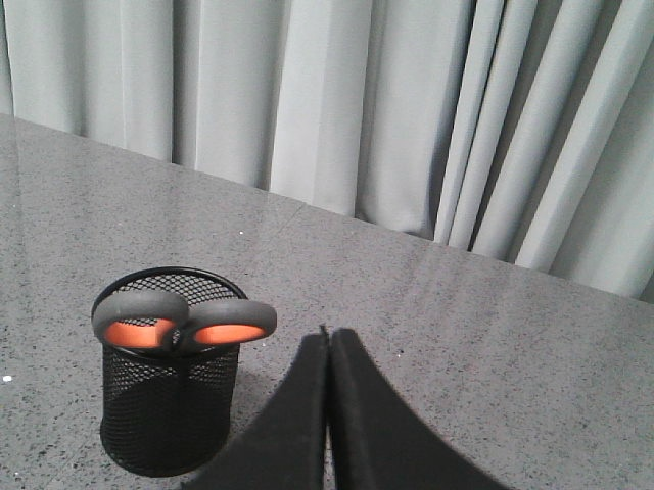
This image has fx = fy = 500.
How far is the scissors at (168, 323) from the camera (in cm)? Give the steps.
Actual size: about 8.8 cm
Endpoints: (92, 319), (273, 329)
Size in pixels = sqrt((273 - 92)^2 + (329 - 319)^2) = 181 px
Depth = focal length * actual size / size in pixels = 500 * 8.8 / 181 = 24.3 cm
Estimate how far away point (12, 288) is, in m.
0.43
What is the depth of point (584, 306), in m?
0.59
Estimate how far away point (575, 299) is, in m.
0.60
